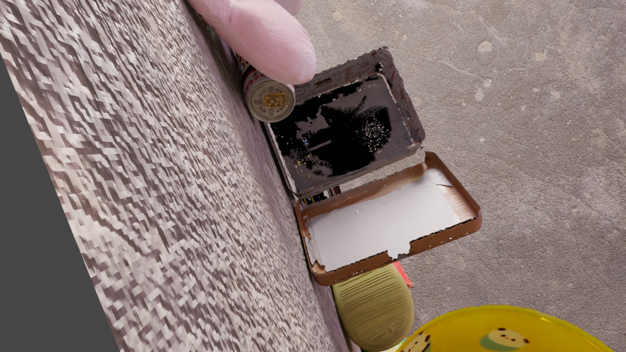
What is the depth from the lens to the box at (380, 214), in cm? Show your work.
Edges: (330, 67), (402, 260)
True size parallel to the image plane ~ 23.9 cm
Apparent size = sqrt((402 - 330)**2 + (260 - 67)**2) = 206 px
Focal length ~ 450 px
Distance from the camera = focal length * true size / apparent size = 450 * 23.9 / 206 = 52.2 cm
